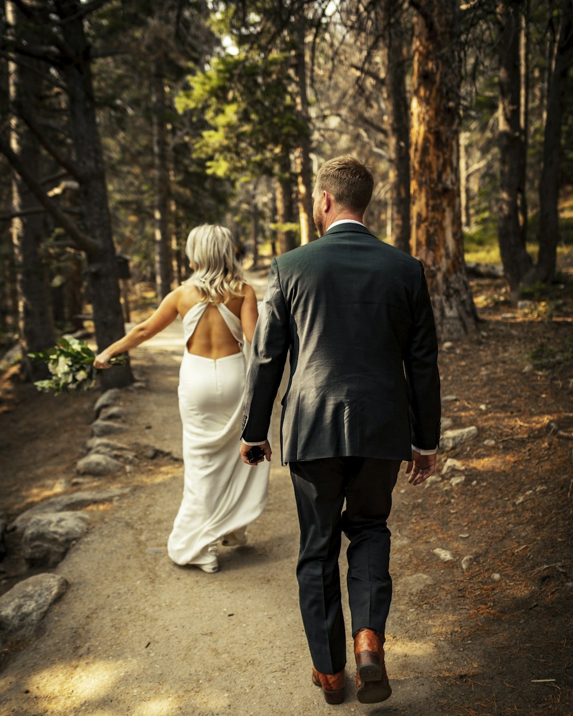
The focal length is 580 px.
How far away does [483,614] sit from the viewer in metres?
3.50

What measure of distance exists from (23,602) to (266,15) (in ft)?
26.0

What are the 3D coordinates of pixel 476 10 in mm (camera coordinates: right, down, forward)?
(1981, -3624, 6012)

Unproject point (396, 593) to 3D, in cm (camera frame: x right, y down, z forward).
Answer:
(75, 161, 394)

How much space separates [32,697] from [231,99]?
13.8 meters

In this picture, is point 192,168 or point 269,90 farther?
point 192,168

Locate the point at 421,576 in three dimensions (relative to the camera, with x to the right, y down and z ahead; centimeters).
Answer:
(96, 155, 409)

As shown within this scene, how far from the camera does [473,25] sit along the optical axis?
236 inches

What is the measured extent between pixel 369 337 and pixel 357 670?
1497 millimetres

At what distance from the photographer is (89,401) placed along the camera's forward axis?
11688 mm

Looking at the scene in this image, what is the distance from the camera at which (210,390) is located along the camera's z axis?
4348 millimetres

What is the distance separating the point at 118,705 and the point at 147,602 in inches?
41.3

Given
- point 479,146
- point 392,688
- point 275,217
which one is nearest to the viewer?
point 392,688

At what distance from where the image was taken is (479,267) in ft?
49.2

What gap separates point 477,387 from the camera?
6977mm

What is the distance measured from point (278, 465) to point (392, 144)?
31.3 feet

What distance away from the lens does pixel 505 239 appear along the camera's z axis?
446 inches

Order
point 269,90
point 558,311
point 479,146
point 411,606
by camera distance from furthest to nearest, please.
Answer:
point 479,146 → point 269,90 → point 558,311 → point 411,606

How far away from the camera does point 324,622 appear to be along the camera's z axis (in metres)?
2.79

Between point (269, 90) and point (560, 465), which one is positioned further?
point (269, 90)

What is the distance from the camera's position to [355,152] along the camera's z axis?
2412cm

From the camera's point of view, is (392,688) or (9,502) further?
(9,502)

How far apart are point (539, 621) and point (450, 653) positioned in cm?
55
